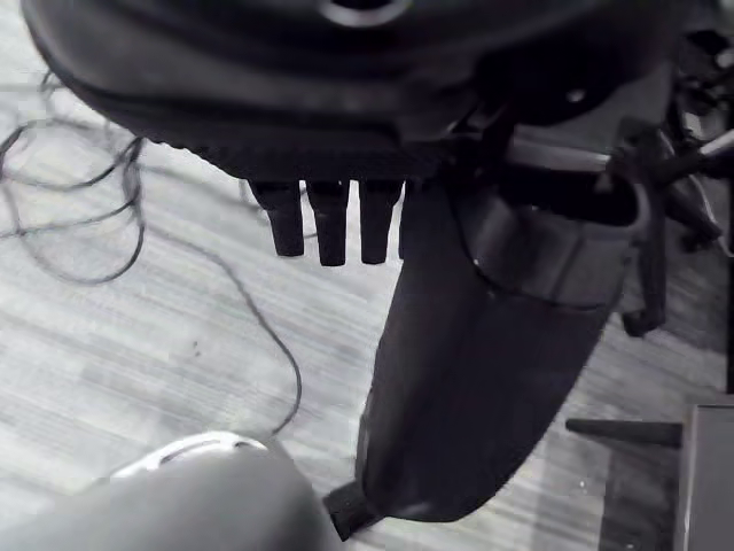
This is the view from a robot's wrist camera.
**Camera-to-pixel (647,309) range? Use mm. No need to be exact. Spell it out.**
Eight hundred thirty-two millimetres.

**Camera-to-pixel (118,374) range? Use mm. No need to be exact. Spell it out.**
Five hundred fifty-three millimetres.

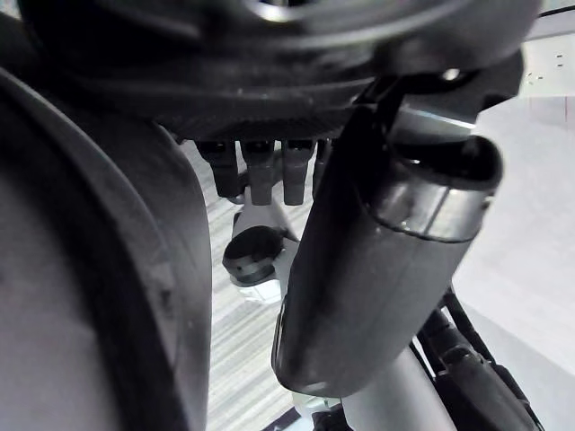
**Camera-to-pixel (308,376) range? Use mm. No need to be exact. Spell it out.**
Seventy-eight millimetres.

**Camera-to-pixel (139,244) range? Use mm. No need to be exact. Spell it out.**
Seventy millimetres.

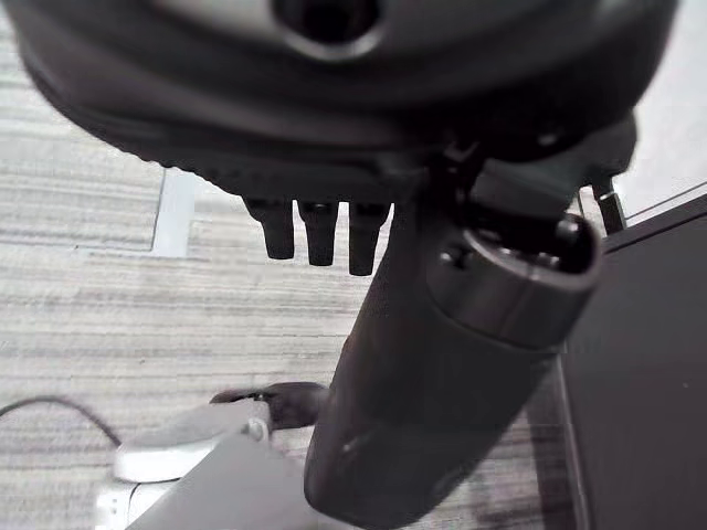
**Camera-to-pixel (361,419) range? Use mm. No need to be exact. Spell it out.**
Eighty-five millimetres.

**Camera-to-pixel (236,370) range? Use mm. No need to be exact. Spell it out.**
Five hundred seventy-eight millimetres.

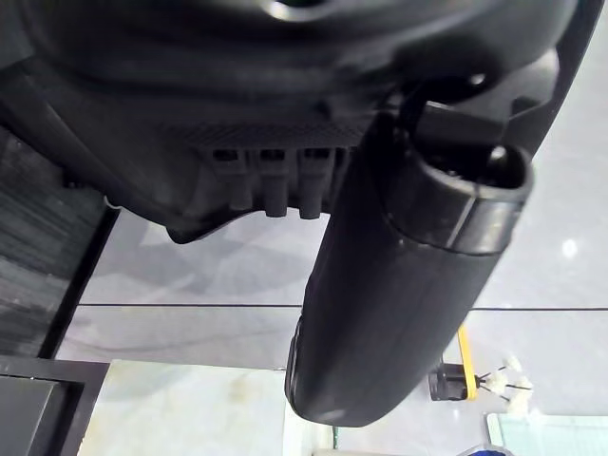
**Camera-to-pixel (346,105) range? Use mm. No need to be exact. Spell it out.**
Fifty millimetres.

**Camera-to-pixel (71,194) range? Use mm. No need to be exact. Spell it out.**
Eight hundred eighty-five millimetres.

